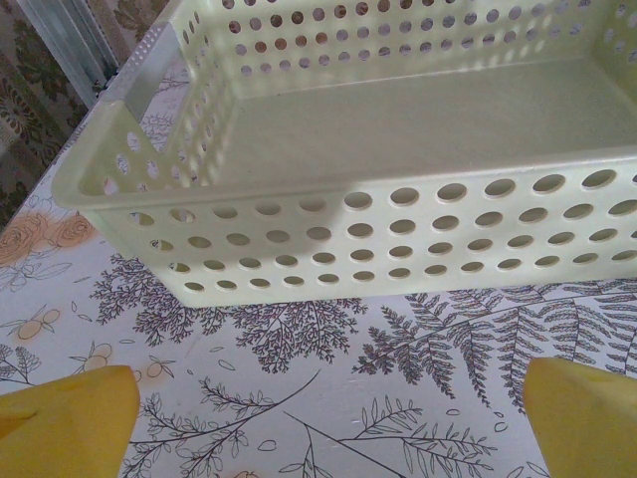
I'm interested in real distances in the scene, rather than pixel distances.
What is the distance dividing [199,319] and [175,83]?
247 mm

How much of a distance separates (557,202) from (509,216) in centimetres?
1.5

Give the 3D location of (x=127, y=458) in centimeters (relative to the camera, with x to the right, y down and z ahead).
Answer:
(-7.6, 8.6, 15.0)

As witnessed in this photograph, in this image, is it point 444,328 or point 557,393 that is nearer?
point 557,393

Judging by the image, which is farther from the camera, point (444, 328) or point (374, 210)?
point (444, 328)

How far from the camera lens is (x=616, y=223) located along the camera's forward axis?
0.13m

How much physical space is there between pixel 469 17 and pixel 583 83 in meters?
0.09

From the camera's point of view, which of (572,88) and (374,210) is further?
(572,88)

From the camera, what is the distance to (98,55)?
41.5 cm

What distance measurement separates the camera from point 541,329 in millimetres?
162

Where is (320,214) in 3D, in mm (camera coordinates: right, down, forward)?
(0, -8, 128)

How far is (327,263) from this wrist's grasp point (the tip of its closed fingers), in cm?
6.5

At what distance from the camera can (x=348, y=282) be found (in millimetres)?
166

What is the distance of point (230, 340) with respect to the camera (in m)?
0.18

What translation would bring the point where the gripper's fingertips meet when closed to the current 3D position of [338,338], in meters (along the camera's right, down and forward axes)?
(0.006, 0.009, 0.078)

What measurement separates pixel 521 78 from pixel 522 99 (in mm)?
26

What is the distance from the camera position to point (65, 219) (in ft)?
0.81

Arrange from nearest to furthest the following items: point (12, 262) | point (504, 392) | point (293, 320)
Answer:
1. point (504, 392)
2. point (293, 320)
3. point (12, 262)

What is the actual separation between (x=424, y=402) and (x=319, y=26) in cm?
24.7

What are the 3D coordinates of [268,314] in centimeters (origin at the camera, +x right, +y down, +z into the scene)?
(-2.5, 3.5, 18.3)

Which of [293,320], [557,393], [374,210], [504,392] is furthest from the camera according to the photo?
[293,320]

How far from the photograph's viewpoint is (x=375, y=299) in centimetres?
18.1

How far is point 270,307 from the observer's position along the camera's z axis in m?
0.19

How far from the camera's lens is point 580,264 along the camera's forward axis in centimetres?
15.7

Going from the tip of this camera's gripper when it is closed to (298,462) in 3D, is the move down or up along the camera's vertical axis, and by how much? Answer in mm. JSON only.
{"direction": "down", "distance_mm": 48}

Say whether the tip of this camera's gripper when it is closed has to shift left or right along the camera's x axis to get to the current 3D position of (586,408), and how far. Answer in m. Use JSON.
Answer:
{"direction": "right", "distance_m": 0.048}

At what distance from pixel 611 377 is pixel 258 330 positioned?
0.14 m
